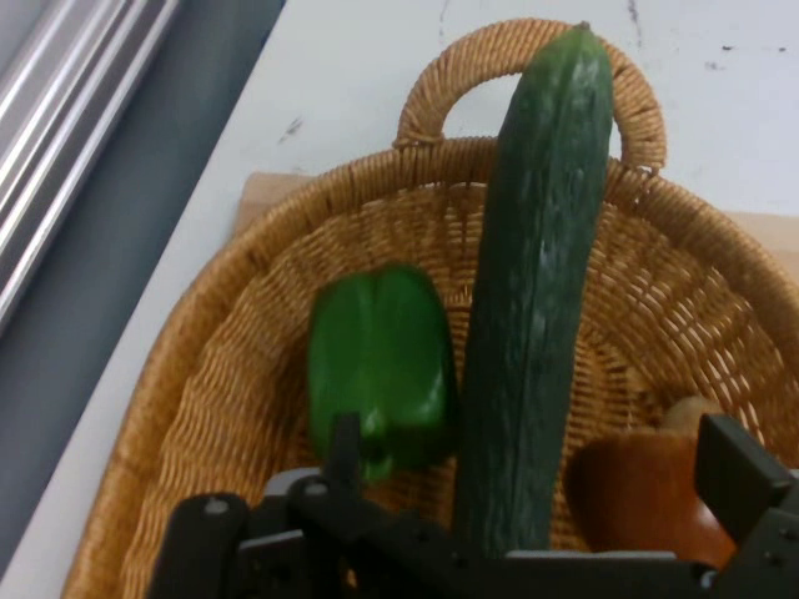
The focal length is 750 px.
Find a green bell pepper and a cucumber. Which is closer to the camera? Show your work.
Green bell pepper: at (382, 362), depth ≈ 28.8 cm
Cucumber: at (536, 300), depth ≈ 25.3 cm
Comparison: 25.3 < 28.8
Answer: cucumber
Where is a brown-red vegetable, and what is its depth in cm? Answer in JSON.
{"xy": [642, 493], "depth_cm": 26.3}
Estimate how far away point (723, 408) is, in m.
0.319
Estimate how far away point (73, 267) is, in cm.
46.5
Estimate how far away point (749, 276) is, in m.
0.295
